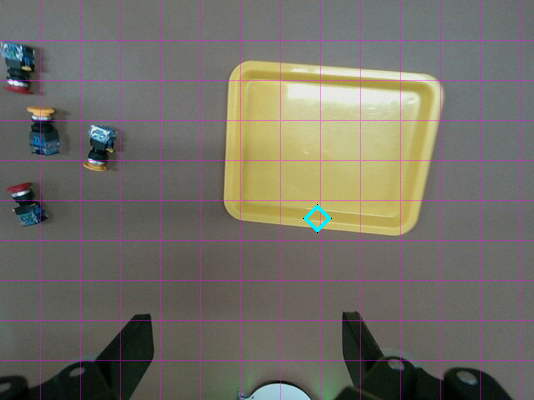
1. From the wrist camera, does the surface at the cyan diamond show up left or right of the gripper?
Right.
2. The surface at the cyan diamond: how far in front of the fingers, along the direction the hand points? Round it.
0.40 metres.
